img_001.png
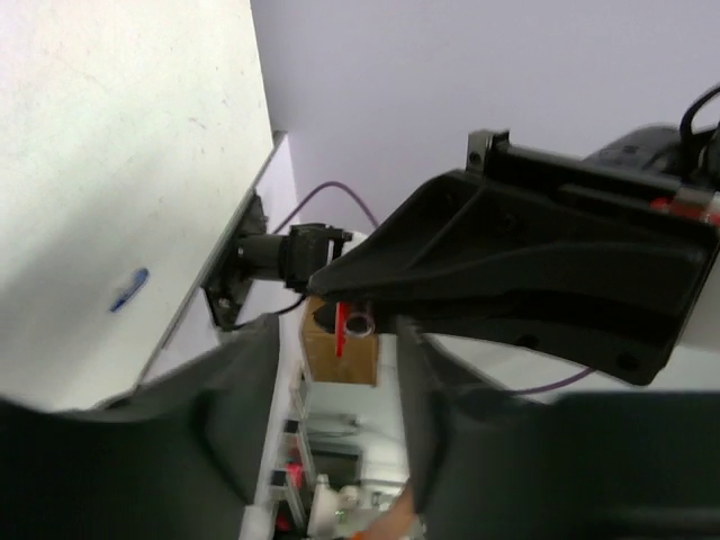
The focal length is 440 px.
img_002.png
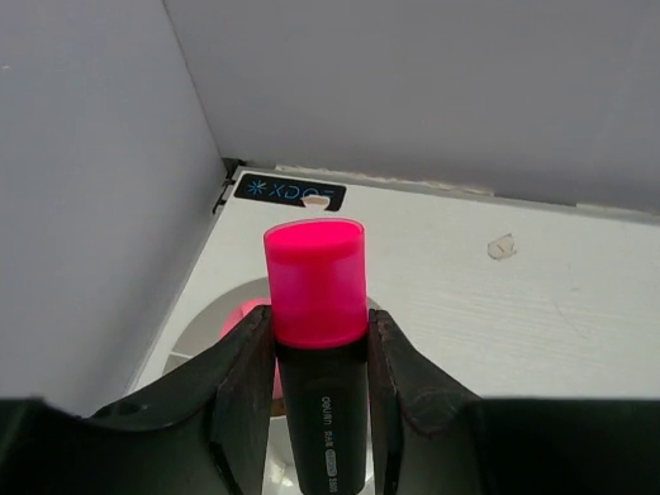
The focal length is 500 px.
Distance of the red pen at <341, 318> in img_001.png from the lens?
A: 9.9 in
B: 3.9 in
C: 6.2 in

C

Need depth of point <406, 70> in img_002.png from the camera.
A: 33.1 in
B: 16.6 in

B

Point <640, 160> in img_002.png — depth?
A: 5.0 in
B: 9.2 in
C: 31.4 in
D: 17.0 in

D

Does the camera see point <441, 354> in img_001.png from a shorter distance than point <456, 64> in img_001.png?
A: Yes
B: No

A

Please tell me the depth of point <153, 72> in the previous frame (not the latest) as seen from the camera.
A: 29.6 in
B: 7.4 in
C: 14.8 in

C

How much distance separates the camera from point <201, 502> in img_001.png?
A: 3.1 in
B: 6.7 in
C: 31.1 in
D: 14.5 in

A

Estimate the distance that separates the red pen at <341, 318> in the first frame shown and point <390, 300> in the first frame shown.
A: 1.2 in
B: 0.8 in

B

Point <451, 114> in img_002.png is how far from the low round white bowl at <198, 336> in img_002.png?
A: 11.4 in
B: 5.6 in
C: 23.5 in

A

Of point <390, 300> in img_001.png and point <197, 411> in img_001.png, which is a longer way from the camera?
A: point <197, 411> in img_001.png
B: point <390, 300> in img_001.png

B

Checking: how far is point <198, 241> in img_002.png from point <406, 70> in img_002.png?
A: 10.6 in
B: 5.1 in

A

